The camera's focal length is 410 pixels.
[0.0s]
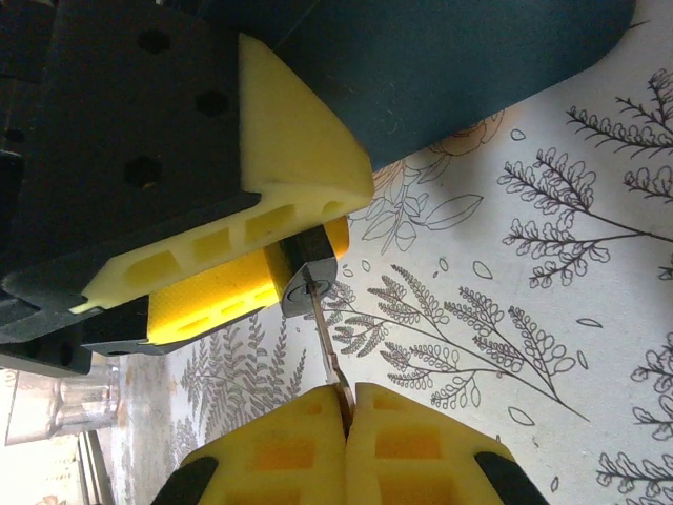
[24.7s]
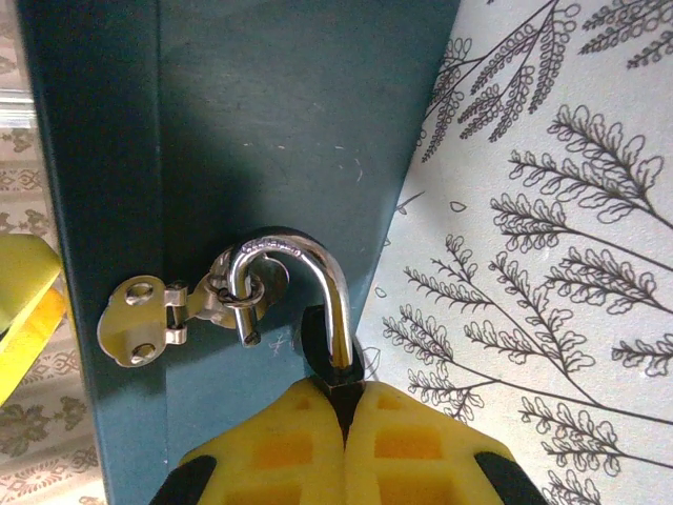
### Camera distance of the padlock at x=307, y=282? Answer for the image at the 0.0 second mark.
I'd estimate 9.5 cm.

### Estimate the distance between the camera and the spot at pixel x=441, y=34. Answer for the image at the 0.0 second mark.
8.4 cm from the camera.

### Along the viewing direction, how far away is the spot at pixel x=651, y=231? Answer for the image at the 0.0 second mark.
8.1 cm or so.

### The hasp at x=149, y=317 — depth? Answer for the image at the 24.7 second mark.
Its depth is about 8.1 cm.

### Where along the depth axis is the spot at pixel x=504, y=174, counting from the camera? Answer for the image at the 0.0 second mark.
That's 11.0 cm.

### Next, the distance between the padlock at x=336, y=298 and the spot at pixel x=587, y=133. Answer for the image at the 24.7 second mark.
My estimate is 5.5 cm.

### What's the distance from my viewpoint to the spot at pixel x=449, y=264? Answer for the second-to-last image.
Somewhere near 12.0 cm.

